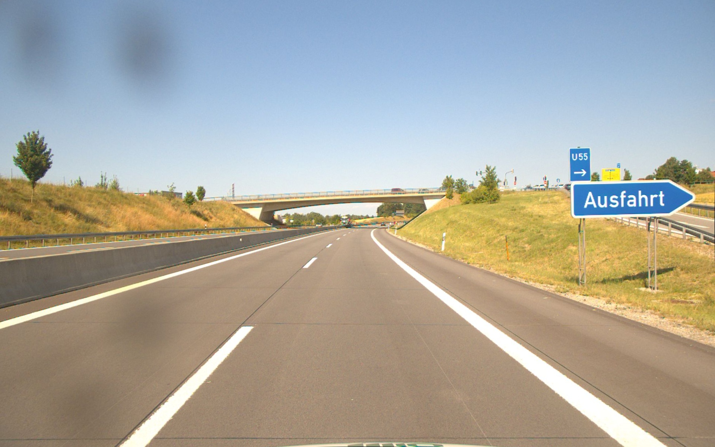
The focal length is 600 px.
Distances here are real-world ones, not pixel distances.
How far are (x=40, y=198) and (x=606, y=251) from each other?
50.6 m

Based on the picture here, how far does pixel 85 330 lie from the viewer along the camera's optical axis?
848 cm

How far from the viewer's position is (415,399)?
5.26 m

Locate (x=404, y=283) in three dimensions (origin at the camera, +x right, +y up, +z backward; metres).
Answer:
(1.04, -1.54, -15.29)

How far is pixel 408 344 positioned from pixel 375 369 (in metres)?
1.37

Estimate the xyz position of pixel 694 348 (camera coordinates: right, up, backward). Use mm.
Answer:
(4167, -1534, -7560)

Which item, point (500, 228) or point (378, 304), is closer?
point (378, 304)

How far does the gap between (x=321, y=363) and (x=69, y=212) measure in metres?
56.7

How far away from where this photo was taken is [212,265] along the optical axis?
21021 millimetres

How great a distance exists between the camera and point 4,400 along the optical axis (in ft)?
16.7

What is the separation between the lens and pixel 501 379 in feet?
19.4

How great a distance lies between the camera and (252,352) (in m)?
7.04

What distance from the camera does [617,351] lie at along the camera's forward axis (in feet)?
24.1

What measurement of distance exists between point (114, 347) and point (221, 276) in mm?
9446

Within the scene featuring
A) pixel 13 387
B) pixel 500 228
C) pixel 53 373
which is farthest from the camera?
pixel 500 228

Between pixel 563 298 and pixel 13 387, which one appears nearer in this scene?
pixel 13 387

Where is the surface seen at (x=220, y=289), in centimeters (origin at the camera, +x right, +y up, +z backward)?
(-325, -150, -1368)

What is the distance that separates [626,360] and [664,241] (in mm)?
19287

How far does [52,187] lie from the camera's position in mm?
61606

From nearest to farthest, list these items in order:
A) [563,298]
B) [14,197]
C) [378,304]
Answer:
[378,304]
[563,298]
[14,197]

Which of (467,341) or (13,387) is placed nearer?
(13,387)

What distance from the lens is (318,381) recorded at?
5.78 meters

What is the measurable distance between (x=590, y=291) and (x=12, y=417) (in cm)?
1190
